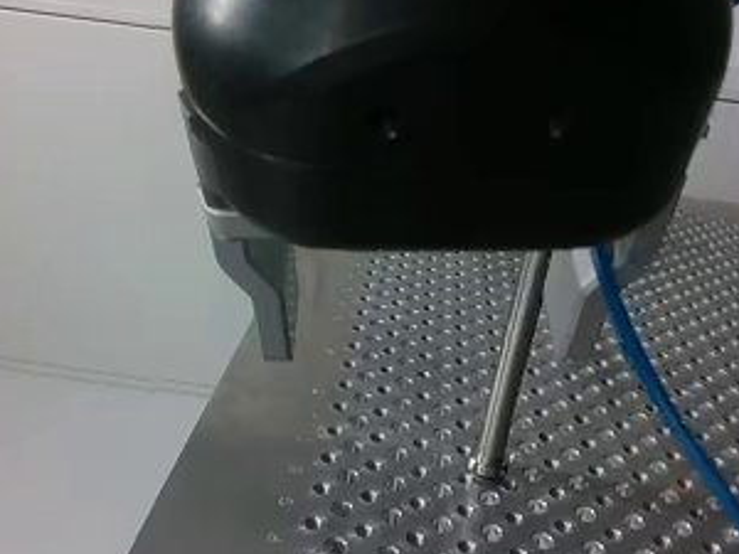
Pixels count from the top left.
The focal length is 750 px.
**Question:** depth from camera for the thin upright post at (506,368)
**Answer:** The camera is 0.30 meters from the thin upright post at (506,368).

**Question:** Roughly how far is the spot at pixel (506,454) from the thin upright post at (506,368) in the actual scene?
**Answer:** Just about 0.06 meters.

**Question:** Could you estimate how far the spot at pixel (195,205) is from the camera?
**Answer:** 1.31 meters or so.

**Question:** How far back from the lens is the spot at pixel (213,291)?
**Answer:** Roughly 1.38 meters from the viewpoint.

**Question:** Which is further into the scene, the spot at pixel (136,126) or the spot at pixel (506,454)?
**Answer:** The more distant is the spot at pixel (136,126).

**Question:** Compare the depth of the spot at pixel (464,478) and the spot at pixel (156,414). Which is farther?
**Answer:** The spot at pixel (156,414) lies farther out.

